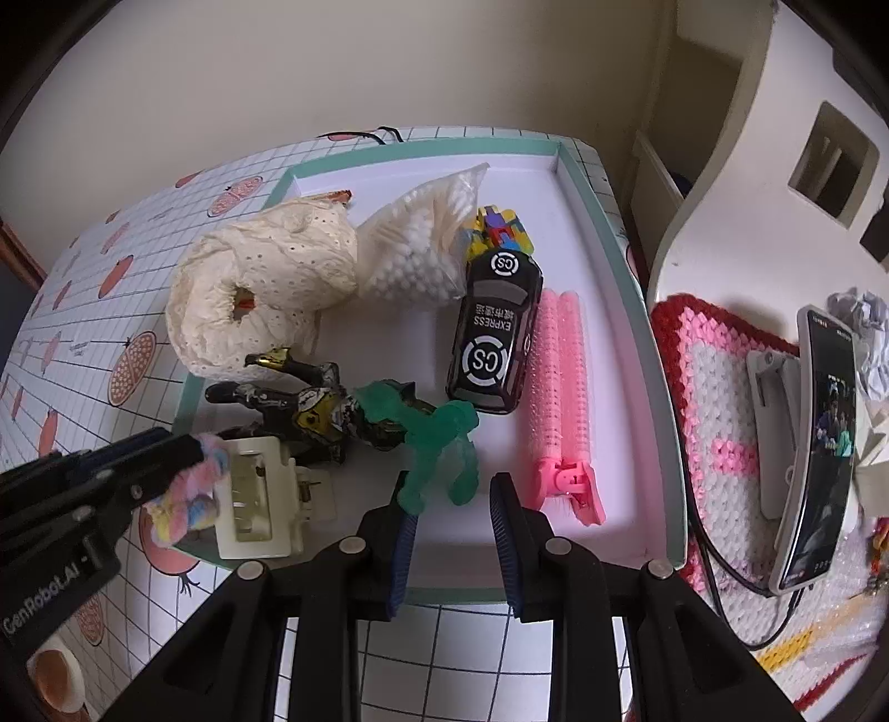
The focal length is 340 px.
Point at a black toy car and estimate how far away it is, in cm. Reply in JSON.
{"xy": [504, 284], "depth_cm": 13.2}
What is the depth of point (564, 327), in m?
0.14
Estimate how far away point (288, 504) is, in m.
0.12
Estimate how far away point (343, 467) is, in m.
0.15
